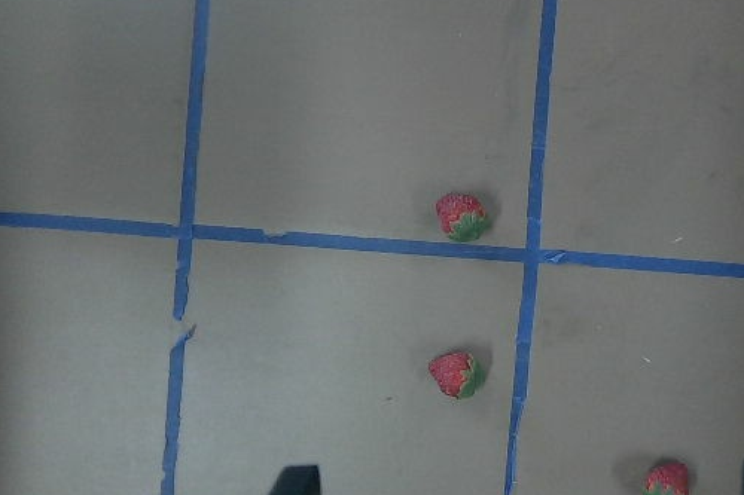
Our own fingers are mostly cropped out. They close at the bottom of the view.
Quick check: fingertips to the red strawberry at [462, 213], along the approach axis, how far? 30.3cm in the pointing direction.
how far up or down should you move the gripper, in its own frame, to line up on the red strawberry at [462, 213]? Move 3.7cm up.
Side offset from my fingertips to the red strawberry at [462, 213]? 2.4cm left or so.
